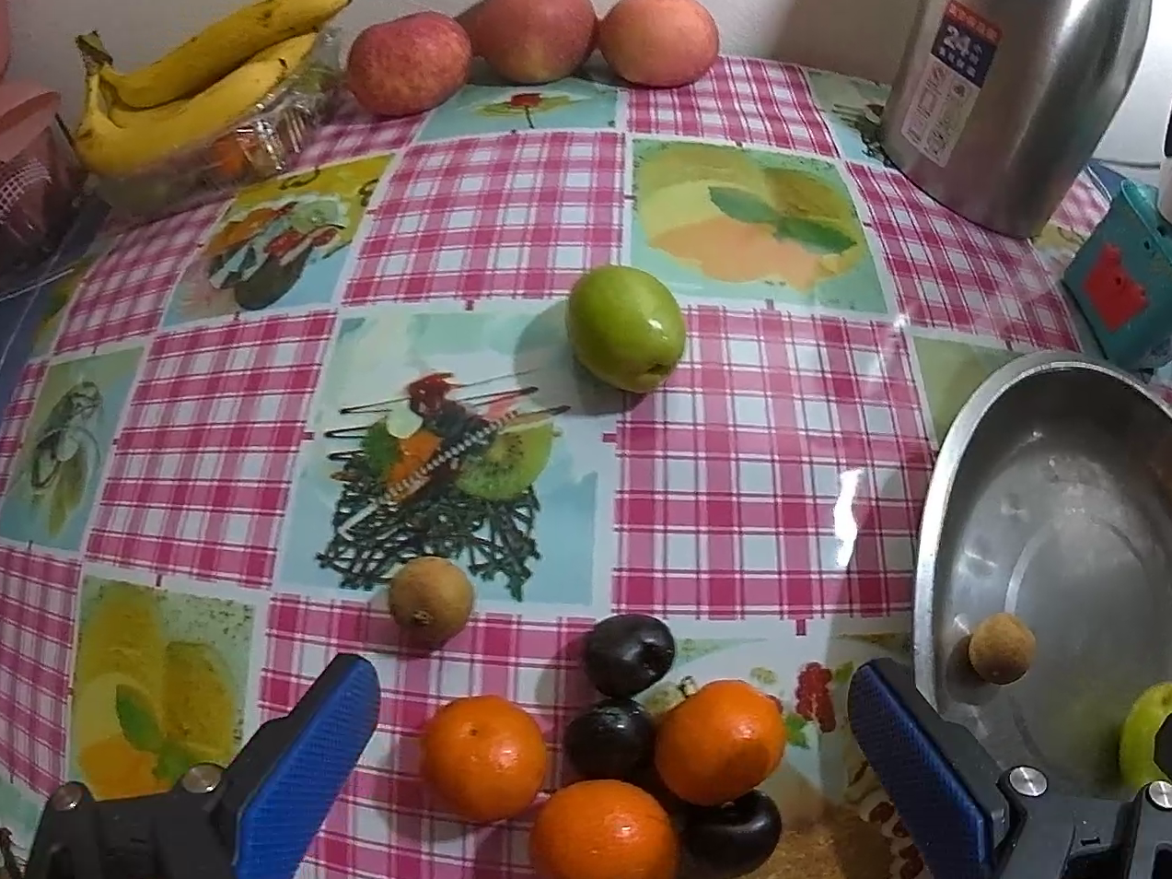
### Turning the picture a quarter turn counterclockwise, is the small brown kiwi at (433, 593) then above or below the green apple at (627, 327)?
below

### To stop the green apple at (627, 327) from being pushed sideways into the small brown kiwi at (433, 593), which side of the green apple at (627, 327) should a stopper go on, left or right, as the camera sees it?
left

